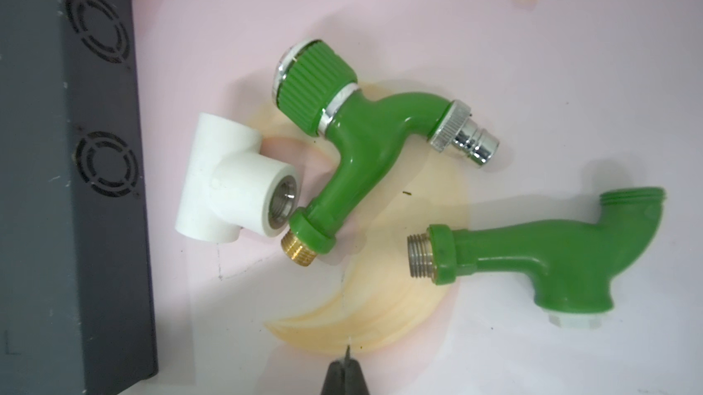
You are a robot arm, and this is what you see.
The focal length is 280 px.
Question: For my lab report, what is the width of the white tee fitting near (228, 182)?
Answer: 5.9 cm

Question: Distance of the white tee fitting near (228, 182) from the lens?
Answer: 13.6 cm

